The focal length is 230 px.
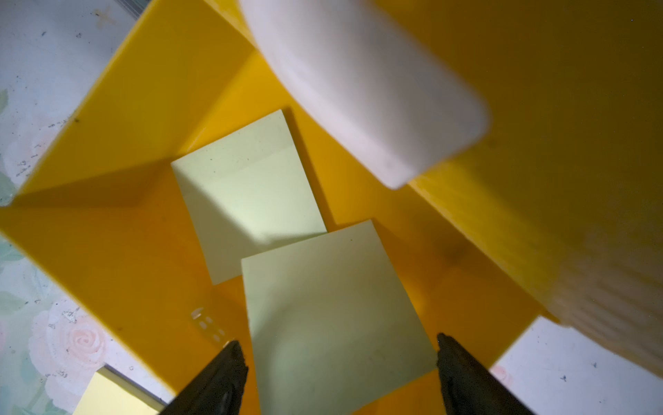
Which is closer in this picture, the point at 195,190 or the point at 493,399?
the point at 493,399

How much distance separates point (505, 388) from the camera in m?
0.070

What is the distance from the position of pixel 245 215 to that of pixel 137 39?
0.311 ft

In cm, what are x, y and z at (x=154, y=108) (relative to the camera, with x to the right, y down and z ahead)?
(-9.5, -5.2, 12.3)

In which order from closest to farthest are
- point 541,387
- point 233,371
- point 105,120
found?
point 233,371
point 105,120
point 541,387

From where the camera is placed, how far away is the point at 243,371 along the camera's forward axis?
0.310 ft

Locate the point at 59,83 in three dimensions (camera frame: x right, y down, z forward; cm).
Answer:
(-27.8, -12.4, 23.5)

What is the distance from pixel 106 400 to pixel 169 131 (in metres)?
0.266

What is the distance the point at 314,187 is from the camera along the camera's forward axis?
0.519 ft

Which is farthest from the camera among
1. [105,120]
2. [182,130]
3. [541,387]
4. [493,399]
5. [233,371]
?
[541,387]

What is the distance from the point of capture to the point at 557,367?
22.5 cm

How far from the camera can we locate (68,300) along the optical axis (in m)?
0.234

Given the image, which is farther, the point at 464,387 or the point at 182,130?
the point at 182,130

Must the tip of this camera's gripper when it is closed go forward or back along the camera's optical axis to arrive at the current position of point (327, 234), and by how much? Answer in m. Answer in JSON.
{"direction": "forward", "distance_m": 0.049}

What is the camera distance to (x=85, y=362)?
9.23 inches

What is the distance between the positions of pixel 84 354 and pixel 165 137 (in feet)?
0.818

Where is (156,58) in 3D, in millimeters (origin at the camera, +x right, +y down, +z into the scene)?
(-82, -67, 107)

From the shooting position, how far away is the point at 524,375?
225 mm

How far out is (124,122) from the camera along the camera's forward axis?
11.6 cm

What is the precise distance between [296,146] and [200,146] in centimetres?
6.7

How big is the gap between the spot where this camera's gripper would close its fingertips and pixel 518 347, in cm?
22.7

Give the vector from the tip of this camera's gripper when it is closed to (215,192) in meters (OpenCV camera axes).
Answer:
(-0.087, -0.066, 0.064)

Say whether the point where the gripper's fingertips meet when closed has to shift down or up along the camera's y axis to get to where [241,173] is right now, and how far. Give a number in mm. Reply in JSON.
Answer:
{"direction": "up", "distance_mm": 77}

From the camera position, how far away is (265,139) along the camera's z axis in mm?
153

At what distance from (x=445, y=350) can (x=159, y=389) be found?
286 millimetres

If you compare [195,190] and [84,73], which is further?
[84,73]

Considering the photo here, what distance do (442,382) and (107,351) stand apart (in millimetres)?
313
